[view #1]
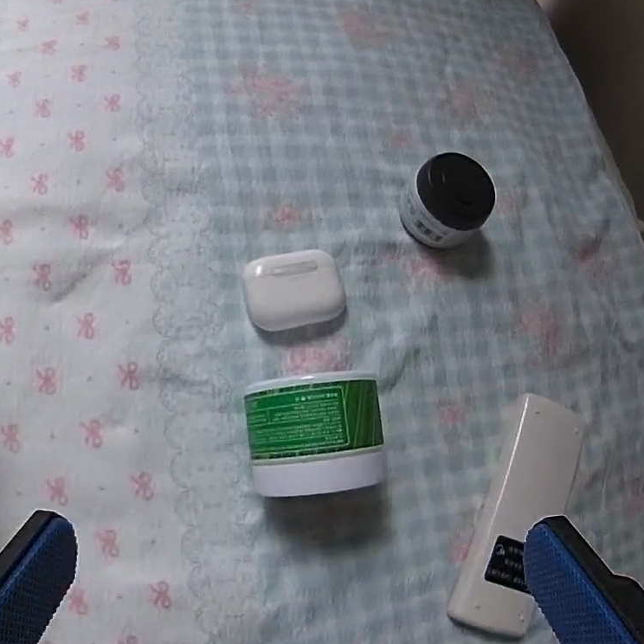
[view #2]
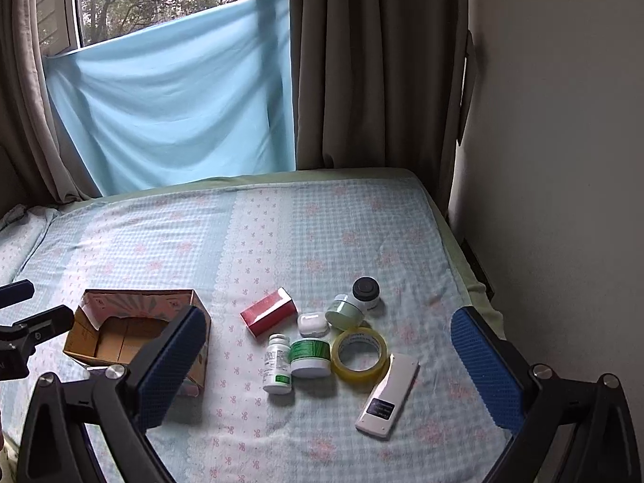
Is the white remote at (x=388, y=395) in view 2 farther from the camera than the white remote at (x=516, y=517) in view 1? Yes.
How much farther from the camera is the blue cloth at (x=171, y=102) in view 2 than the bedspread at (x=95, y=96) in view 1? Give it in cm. 66.4 centimetres.
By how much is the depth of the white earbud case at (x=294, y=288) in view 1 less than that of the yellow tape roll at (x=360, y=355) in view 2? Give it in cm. 18.4 centimetres.
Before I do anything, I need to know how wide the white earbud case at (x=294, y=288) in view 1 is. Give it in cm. 6.2 centimetres.
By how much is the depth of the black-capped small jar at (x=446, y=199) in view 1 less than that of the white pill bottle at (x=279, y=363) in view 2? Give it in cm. 12.3 centimetres.
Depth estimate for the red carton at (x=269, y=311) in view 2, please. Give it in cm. 55.4 centimetres.
